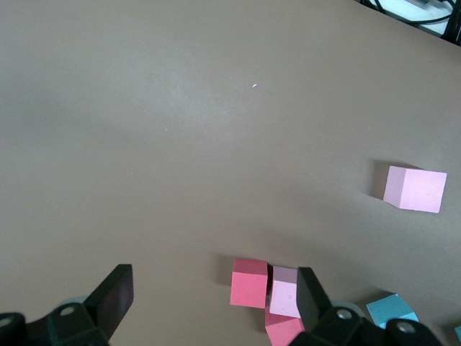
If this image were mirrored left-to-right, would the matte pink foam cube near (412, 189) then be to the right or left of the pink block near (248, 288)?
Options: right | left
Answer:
left
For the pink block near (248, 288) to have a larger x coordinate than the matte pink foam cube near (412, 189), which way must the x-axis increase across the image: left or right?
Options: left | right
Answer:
left
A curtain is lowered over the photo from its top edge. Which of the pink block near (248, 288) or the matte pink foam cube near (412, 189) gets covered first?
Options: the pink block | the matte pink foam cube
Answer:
the matte pink foam cube
